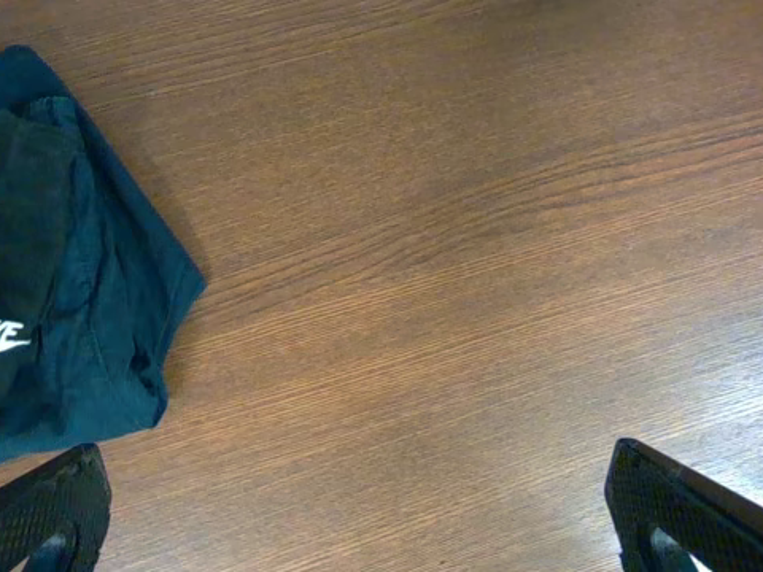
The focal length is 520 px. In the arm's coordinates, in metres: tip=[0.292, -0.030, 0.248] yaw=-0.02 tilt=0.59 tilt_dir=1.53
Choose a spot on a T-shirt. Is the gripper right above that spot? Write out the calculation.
T-shirt: pixel (86, 396)
Spot straight below the gripper: (355, 386)
Error right in the image ≈ -0.154 m
Error up in the image ≈ -0.004 m
Image right, in the arm's axes = (cos(yaw), sin(yaw)) = (cos(-0.02), sin(-0.02)) = (1.000, -0.020)
Image up, in the arm's axes = (-sin(yaw), cos(yaw)) = (0.020, 1.000)
Move = error right · image right + error up · image up = -0.154 · (1.000, -0.020) + (-0.004) · (0.020, 1.000) = (-0.154, -0.001) m
New position = tip + move = (0.292, -0.030) + (-0.154, -0.001) = (0.138, -0.031) m
Distance to move = √((-0.154)² + (-0.001)²) = 0.154 m
Lined up (within 0.02 m)? 0.154 ≥ 0.02, so no
